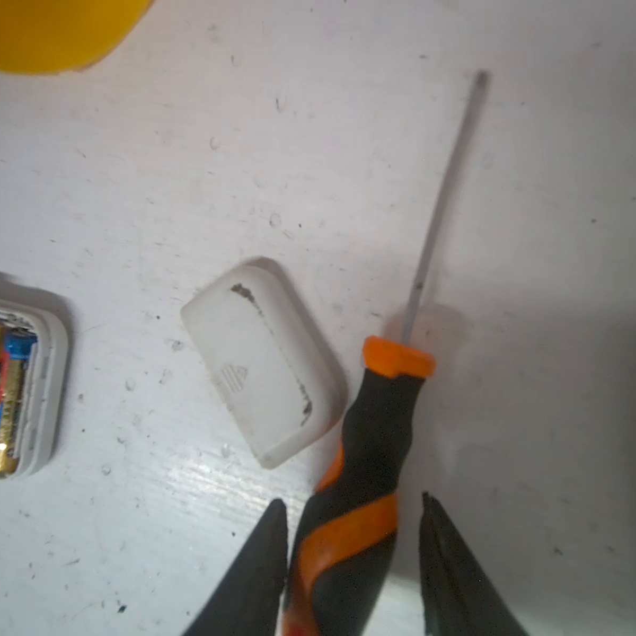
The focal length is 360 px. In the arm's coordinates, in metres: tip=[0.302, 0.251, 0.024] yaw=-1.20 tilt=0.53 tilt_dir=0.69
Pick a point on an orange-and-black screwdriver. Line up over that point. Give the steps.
Orange-and-black screwdriver: at (360, 484)
Going straight down, the gripper lands at: (351, 516)
Gap right in the picture ≈ 0.003 m
Gap up in the picture ≈ 0.012 m
Picture right, in the arm's axes = (cos(yaw), sin(yaw)) = (cos(-1.20), sin(-1.20)) = (0.362, -0.932)
Picture up, in the arm's axes = (-sin(yaw), cos(yaw)) = (0.932, 0.362)
Move = gap right * picture right + gap up * picture up = 0.003 * (0.362, -0.932) + 0.012 * (0.932, 0.362) = (0.012, 0.002) m
Goal = tip + move = (0.302, 0.251) + (0.012, 0.002) = (0.314, 0.253) m
Length of the move = sqrt(0.012^2 + 0.002^2) = 0.012 m
Lined up before the move (within 0.02 m)? 0.012 < 0.02, so yes
